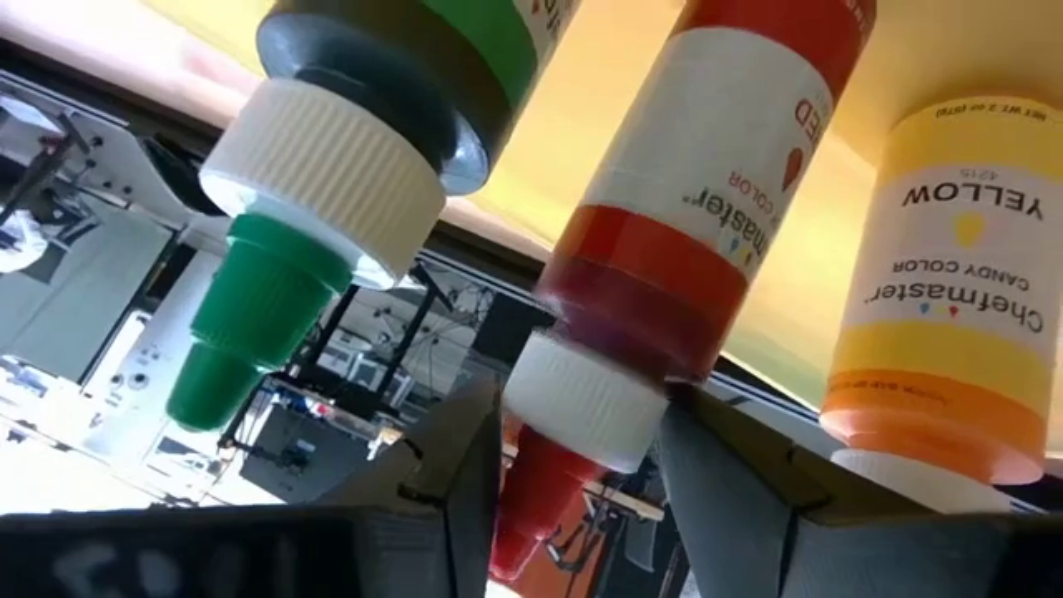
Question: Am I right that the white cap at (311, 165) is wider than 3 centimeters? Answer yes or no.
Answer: No.

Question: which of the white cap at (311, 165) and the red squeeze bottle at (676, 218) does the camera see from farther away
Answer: The red squeeze bottle.

